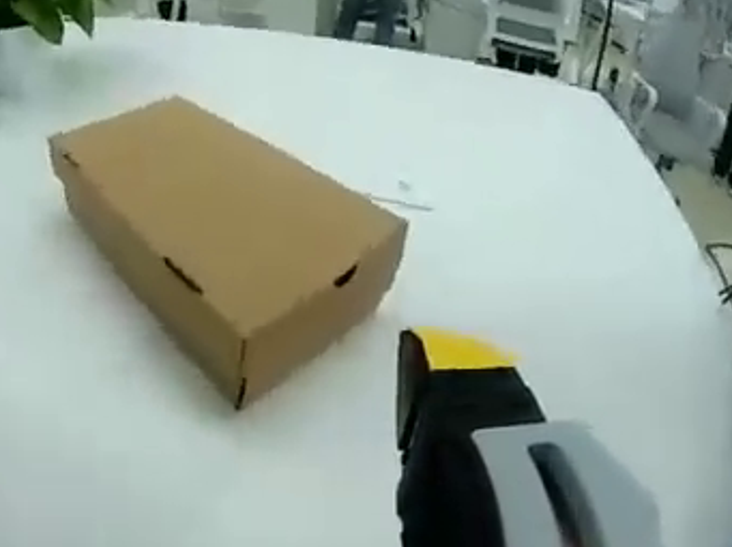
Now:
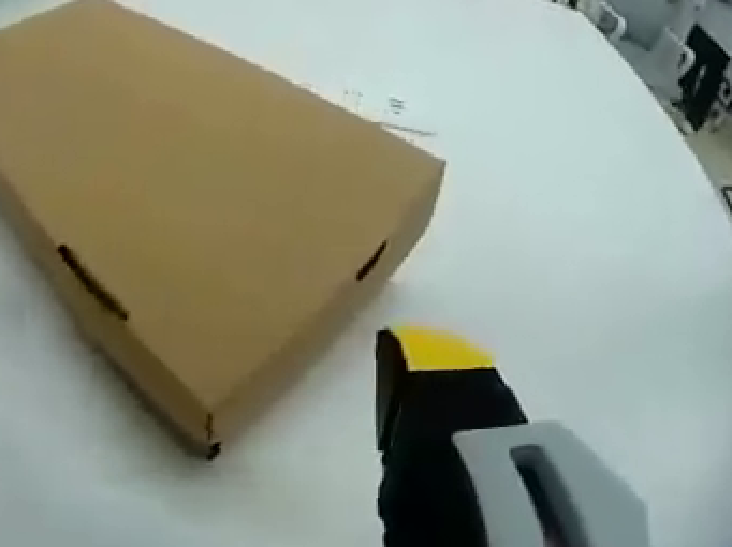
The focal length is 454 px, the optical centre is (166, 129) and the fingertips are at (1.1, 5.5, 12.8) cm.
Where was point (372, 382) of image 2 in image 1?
[391, 379]
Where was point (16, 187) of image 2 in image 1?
[129, 221]
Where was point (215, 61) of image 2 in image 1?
[255, 148]
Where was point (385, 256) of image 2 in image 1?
[359, 277]
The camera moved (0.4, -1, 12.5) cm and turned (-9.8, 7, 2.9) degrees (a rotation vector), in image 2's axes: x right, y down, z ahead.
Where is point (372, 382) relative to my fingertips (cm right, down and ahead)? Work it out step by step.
Match in image 1: (391, 379)
Lens distortion: large, but it mostly cancels out here
Corrected for the turn = (391, 379) rotated by (9.8, -7, -2.9) degrees = (322, 268)
Disparity in y = 268 − 382 = -114 px
Pixels from centre = 268 − 129 = 139 px
Depth = (focal length × move down − pixels from centre × move ahead) / disparity = (454 × (-1) − 139 × 12.5) / (-114) = (-454 − 1737.5) / (-114) = -2191.5 / (-114) = 19.2 cm
Right of the camera ≈ 10.8 cm
Down from the camera ≈ 13.3 cm
Offset = (right, down, depth) − fingertips = (10.8, 13.3, 19.2) − (1.1, 5.5, 12.8) = (9.7, 7.8, 6.4) cm
Would closing now pinch that exact spot? no
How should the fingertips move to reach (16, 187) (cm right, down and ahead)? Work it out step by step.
Match in image 1: (129, 221)
Lens distortion: too large to triangulate
Depth ≈ 18.3 cm
Right of the camera ≈ -6.3 cm
Down from the camera ≈ 2.5 cm
Offset = (right, down, depth) − fingertips = (-6.3, 2.5, 18.3) − (1.1, 5.5, 12.8) = (-7.4, -3.0, 5.5) cm
Would closing now pinch that exact spot? no
